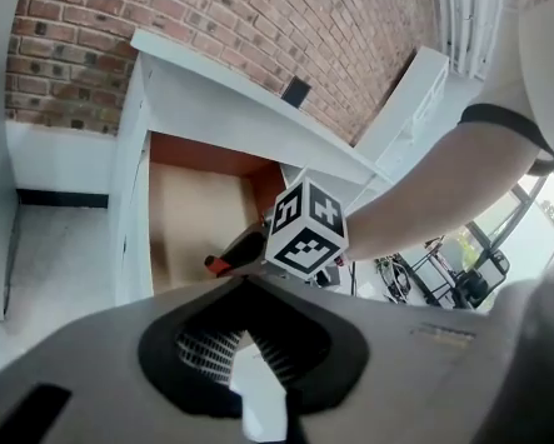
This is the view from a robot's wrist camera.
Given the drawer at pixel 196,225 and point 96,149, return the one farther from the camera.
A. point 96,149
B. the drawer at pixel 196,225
A. point 96,149
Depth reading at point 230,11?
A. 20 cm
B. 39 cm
B. 39 cm
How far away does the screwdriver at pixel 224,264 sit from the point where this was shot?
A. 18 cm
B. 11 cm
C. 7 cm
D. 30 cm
D. 30 cm
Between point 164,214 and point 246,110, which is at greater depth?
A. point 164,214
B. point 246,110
A. point 164,214
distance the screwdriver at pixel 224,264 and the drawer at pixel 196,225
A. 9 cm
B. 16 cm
A. 9 cm
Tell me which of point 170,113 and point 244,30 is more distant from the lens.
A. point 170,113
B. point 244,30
B. point 244,30
